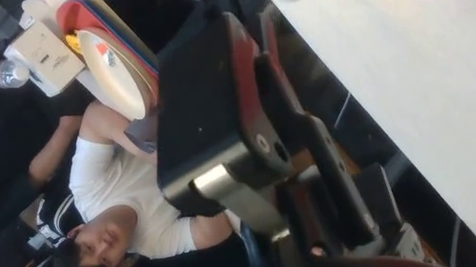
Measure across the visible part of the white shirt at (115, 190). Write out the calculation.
Actual size ≈ 48.1 cm
Opposite edges: (72, 161), (193, 244)
Size in pixels = √((193 - 72)² + (244 - 161)²) = 147 px
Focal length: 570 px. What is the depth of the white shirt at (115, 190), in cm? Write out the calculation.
Distance = focal length × actual size / size in pixels = 570 × 48.1 / 147 = 186.5 cm
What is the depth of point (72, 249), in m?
1.84
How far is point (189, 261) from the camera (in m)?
3.16
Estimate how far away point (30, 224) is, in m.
3.15
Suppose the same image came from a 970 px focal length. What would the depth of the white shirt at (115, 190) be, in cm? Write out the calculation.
Distance = focal length × actual size / size in pixels = 970 × 48.1 / 147 = 317.4 cm
